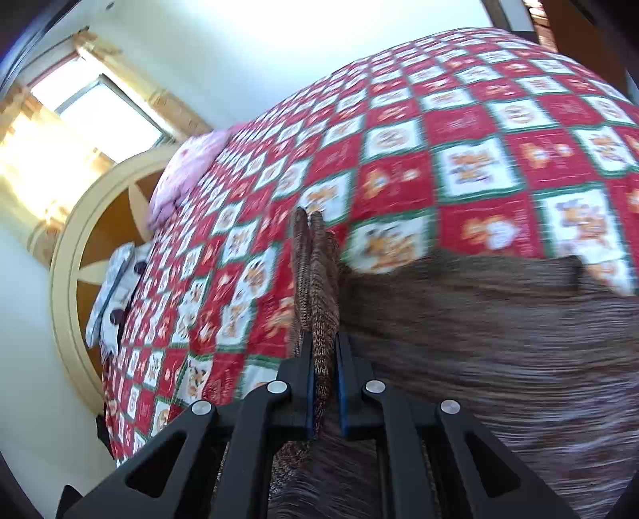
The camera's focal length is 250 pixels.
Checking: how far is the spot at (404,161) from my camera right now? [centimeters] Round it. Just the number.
26

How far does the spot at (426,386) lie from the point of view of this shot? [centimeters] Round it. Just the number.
13

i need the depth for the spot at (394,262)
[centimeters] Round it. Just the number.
21

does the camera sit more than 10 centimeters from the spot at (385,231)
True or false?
true

